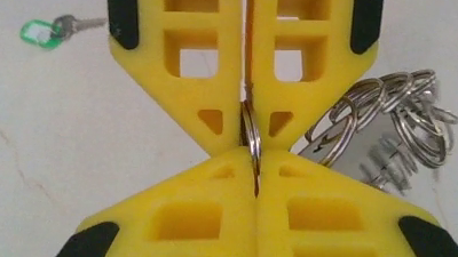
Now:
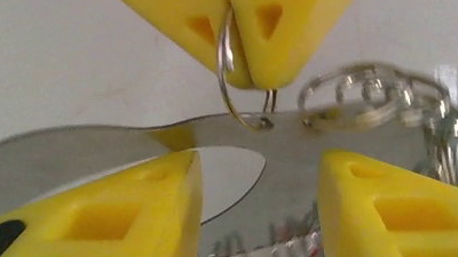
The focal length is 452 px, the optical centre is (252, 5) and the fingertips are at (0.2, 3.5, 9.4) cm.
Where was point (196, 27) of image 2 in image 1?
[206, 118]
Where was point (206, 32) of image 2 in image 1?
[215, 123]
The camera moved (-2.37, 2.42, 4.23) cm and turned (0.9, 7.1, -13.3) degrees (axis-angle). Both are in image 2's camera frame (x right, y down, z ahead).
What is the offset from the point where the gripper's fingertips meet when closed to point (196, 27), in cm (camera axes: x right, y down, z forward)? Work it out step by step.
In image 1: (206, 118)
Lens distortion: small
Corrected for the turn = (206, 118) rotated by (-0.9, -7.1, 13.3) degrees = (122, 108)
Shift in y = 108 - 27 = 81 px
Pixels from centre = 108 - 5 = 103 px
Depth = (focal length · move down - pixels from centre · move ahead) / shift = (452 · 2.42 - 103 · 4.23) / 81 = (1093.84 - 435.69) / 81 = 658.15 / 81 = 8.1 cm
Right of the camera = (x - centre x) · depth / focal length = (196 - 252) · 8.1 / 452 = -1.0 cm
Down from the camera = (y - centre y) · depth / focal length = (27 - 5) · 8.1 / 452 = 0.4 cm
From the fingertips = (right, down, depth) - fingertips = (-1.0, 0.4, 8.1) - (0.2, 3.5, 9.4) = (-1.2, -3.1, -1.3) cm
Between the fingers? no
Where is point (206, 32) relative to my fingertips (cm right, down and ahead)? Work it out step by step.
In image 1: (215, 123)
Lens distortion: small
Corrected for the turn = (215, 123) rotated by (-0.9, -7.1, 13.3) degrees = (130, 115)
Shift in y = 115 - 32 = 83 px
Pixels from centre = 115 - 5 = 110 px
Depth = (focal length · move down - pixels from centre · move ahead) / shift = (452 · 2.42 - 110 · 4.23) / 83 = (1093.84 - 465.3) / 83 = 628.54 / 83 = 7.6 cm
Right of the camera = (x - centre x) · depth / focal length = (206 - 252) · 7.6 / 452 = -0.8 cm
Down from the camera = (y - centre y) · depth / focal length = (32 - 5) · 7.6 / 452 = 0.5 cm
From the fingertips = (right, down, depth) - fingertips = (-0.8, 0.5, 7.6) - (0.2, 3.5, 9.4) = (-1.0, -3.0, -1.8) cm
Between the fingers? no
